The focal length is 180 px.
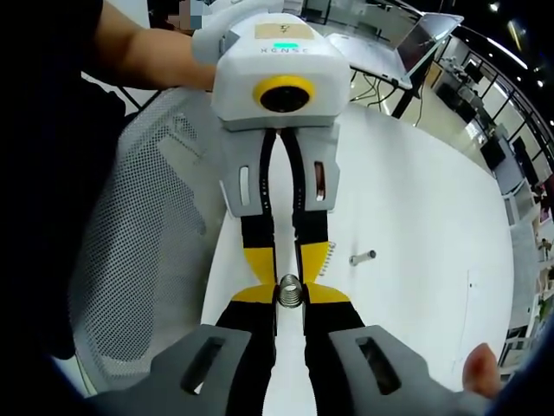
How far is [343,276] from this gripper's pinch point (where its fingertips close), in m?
0.15

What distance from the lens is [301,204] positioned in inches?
4.83

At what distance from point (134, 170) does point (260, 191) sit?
0.505 feet

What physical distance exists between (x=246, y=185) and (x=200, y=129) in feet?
0.59

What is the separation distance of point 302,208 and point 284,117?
60 millimetres

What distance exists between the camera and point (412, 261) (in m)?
0.26

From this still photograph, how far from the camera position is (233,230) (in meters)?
0.26

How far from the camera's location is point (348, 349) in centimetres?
4.4

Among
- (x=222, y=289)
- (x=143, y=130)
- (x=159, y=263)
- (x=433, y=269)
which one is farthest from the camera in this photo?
(x=433, y=269)

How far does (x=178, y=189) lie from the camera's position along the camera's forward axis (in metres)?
0.22

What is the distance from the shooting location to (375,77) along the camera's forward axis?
11.74 inches

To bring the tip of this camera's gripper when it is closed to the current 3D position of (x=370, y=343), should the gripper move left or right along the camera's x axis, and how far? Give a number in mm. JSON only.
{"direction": "right", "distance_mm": 27}

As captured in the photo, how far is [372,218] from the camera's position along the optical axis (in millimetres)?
293

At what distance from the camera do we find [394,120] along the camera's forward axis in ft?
1.45

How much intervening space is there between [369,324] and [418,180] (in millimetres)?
332

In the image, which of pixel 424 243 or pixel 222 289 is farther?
pixel 424 243

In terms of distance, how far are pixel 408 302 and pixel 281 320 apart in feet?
0.71

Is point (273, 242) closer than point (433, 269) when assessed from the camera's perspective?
Yes

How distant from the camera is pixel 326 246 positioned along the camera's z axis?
0.409ft

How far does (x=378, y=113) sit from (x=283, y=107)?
51.1 cm

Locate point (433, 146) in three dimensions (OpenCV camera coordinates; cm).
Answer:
(47.6, -18.9, 42.1)

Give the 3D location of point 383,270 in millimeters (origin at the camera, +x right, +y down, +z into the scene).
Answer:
(160, 105, 255)

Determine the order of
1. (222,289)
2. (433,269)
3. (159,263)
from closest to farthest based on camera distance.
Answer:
(159,263)
(222,289)
(433,269)

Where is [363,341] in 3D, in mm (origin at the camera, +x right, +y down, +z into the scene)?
(29, 49, 49)

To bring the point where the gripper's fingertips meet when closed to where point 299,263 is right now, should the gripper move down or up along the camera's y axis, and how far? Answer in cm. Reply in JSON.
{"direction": "up", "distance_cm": 2.1}

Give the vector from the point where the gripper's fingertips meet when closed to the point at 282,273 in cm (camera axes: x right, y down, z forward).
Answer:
(-0.6, 3.2, 11.8)

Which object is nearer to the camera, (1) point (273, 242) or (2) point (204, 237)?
(1) point (273, 242)
